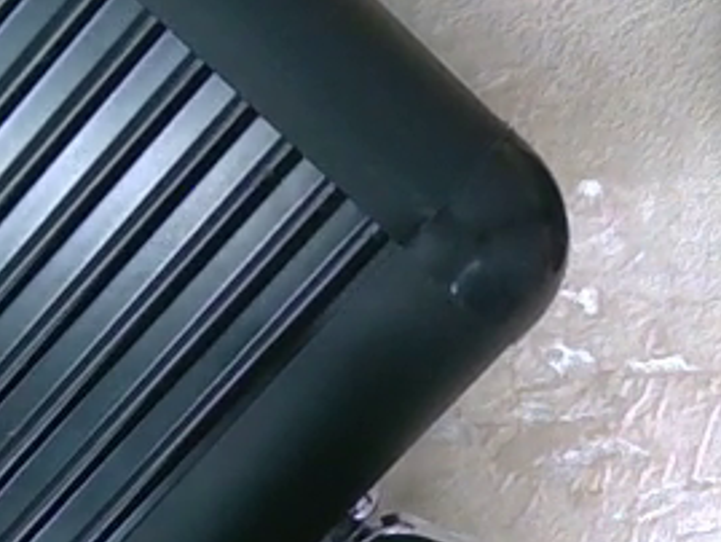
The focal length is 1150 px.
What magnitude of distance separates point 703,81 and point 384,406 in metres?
0.082

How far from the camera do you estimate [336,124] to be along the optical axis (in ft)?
0.329

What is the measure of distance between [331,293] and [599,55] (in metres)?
0.076

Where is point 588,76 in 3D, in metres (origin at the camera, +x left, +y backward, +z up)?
(-0.032, -0.161, 0.027)

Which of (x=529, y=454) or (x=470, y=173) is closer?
(x=470, y=173)

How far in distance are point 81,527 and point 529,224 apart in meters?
0.049

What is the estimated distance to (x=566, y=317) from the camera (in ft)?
0.543

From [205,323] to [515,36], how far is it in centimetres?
7.7

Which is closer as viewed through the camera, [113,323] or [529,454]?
[113,323]

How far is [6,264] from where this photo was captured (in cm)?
10.4

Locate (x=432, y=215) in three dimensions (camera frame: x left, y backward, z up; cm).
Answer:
(-0.7, -10.1, 0.5)

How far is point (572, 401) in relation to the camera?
167mm

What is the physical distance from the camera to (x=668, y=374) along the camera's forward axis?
0.165 m

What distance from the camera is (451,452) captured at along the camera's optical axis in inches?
6.67

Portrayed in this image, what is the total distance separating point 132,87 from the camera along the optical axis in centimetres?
10.1

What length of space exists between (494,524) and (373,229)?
0.083 metres

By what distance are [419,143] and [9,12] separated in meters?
0.035

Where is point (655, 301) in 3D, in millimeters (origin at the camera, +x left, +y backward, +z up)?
(-43, -164, -4)

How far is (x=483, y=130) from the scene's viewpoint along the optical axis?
10.3 centimetres

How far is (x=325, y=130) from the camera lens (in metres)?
0.100
